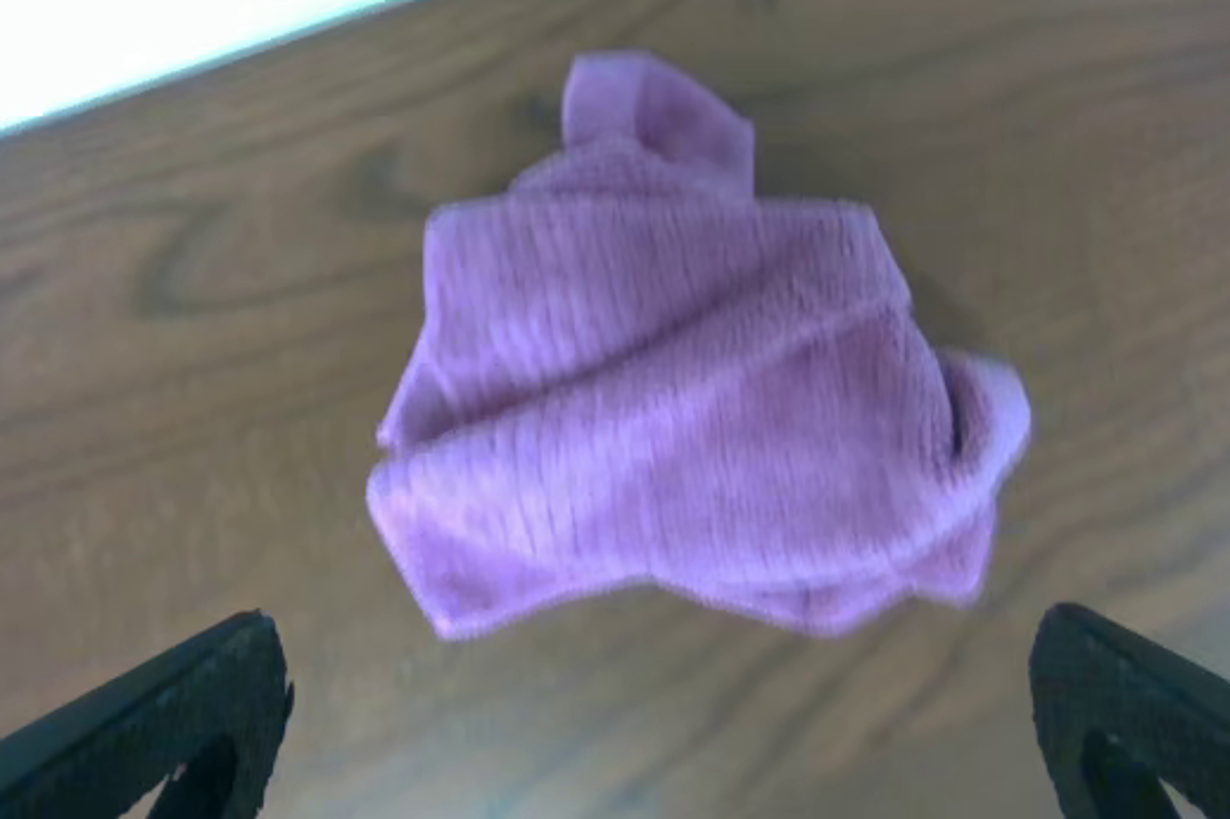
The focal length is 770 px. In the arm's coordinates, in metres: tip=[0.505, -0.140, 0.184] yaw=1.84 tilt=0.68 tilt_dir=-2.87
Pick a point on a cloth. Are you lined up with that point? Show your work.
Cloth: pixel (685, 423)
Going straight down, the gripper lands at: (646, 615)
Offset right in the picture: about 0.012 m
Offset up in the picture: about 0.061 m
Picture right, in the arm's axes = (cos(yaw), sin(yaw)) = (cos(1.84), sin(1.84)) = (-0.266, 0.964)
Picture up, in the arm's axes = (-sin(yaw), cos(yaw)) = (-0.964, -0.266)
Move = offset right * picture right + offset up * picture up = 0.012 * (-0.266, 0.964) + 0.061 * (-0.964, -0.266) = (-0.062, -0.005) m
New position = tip + move = (0.505, -0.140) + (-0.062, -0.005) = (0.443, -0.145) m
Distance to move = sqrt((-0.062)^2 + (-0.005)^2) = 0.062 m
Lined up (within 0.02 m)? 0.062 >= 0.02, so no
